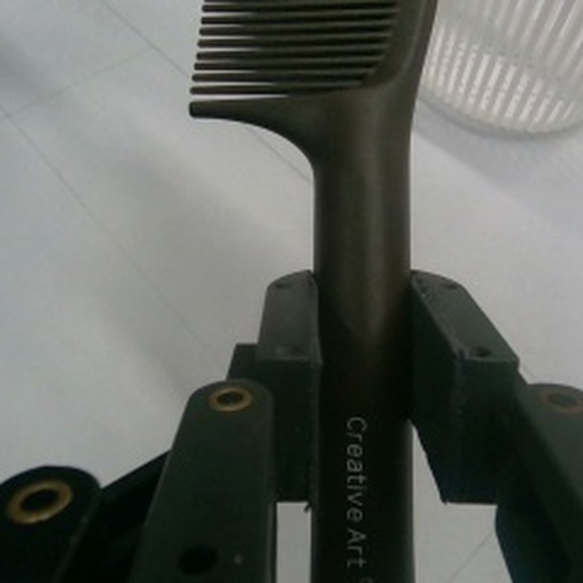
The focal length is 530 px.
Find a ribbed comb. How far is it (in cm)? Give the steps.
Pixel: (282, 47)
Edges: (200, 48), (385, 48)
Size in pixels = 385 - 200 = 185 px
Physical size ≈ 3.2 cm
Distance = focal length · physical size / size in pixels = 530 · 3.2 / 185 = 9.2 cm
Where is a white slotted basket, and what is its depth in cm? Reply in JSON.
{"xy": [533, 59], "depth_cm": 24.0}
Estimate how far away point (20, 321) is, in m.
0.222
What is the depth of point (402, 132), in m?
0.089
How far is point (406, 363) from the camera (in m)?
0.090
